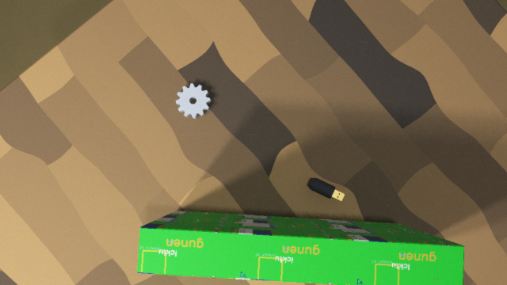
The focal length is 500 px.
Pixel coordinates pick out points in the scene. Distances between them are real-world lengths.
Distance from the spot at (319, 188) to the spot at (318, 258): 169 millimeters
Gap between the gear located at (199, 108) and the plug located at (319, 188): 133 millimeters
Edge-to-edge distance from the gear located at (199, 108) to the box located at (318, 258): 100 millimeters
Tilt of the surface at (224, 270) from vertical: 90 deg
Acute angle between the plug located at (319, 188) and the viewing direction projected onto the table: 63 deg
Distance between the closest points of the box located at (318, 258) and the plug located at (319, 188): 21 millimeters
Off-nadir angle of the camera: 4 deg
